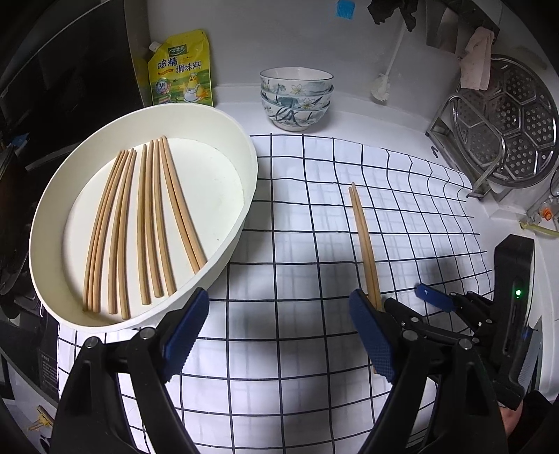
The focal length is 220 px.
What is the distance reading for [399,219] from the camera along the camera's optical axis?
0.271 meters

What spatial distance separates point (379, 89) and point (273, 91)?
0.256m

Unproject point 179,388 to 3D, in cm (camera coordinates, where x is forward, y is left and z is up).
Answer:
(14.6, 9.4, -14.5)

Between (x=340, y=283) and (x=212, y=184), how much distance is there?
0.180 metres

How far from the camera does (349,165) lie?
30.1 cm

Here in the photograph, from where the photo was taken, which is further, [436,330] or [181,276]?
[181,276]

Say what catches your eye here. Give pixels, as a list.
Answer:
- cream oval dish (245, 196)

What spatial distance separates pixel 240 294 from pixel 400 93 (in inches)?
20.48

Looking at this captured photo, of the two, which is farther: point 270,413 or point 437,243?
point 437,243

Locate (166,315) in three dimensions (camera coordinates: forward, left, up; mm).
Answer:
(84, 52, -37)

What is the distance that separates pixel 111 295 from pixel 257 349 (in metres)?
0.153

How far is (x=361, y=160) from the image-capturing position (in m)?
0.301

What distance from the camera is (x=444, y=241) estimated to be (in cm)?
26.2

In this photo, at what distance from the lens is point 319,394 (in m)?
0.159

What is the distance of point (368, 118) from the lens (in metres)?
0.409

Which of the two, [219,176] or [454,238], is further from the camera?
[454,238]

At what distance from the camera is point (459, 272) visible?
23.8 centimetres

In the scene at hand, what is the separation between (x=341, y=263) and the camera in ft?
0.749
